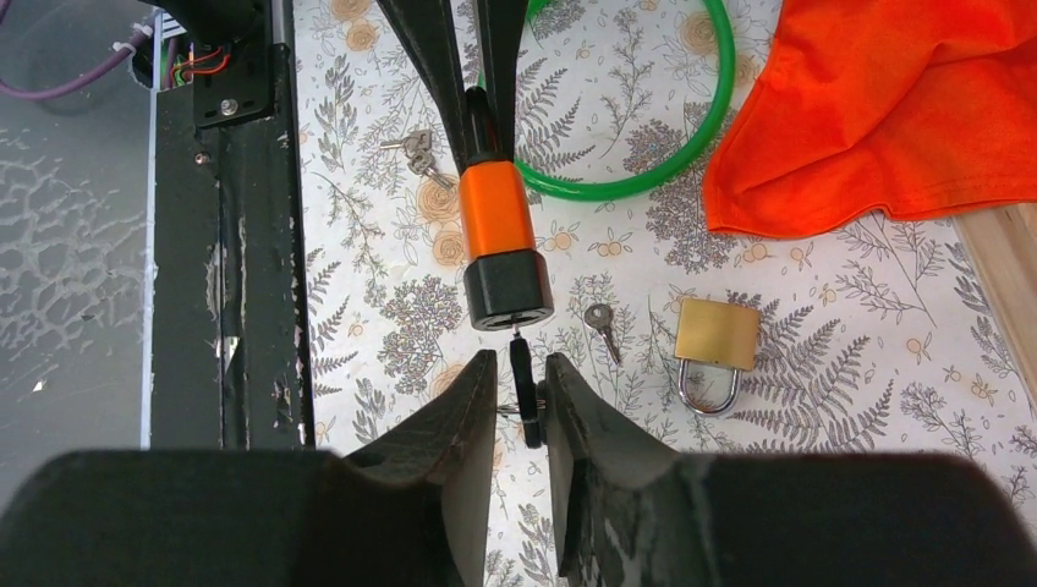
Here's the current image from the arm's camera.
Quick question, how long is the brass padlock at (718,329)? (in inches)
2.8in

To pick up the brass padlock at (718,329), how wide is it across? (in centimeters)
4.7cm

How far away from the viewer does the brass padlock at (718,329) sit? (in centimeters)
32.8cm

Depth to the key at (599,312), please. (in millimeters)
360mm

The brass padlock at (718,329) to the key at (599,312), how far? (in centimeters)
7.7cm

